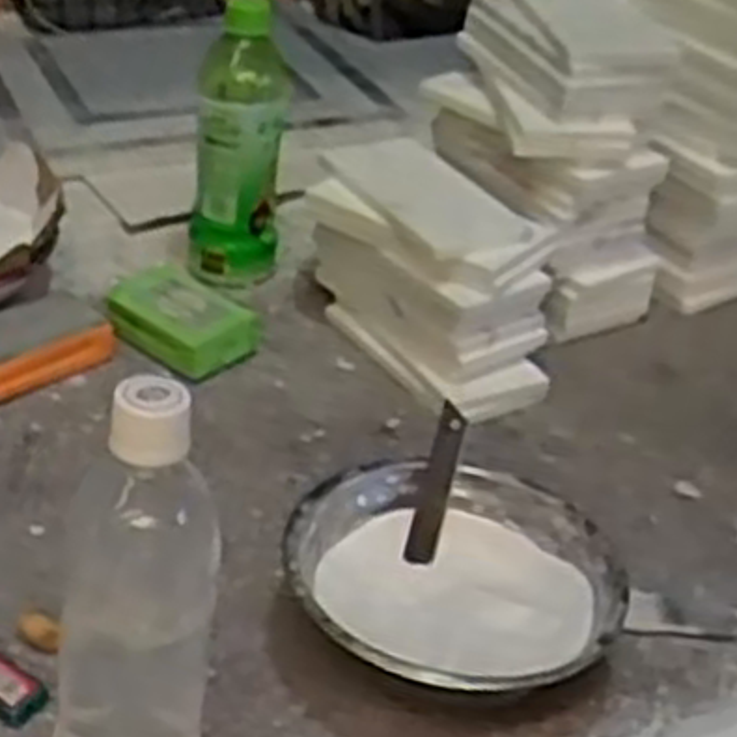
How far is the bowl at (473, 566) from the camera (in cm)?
67.3
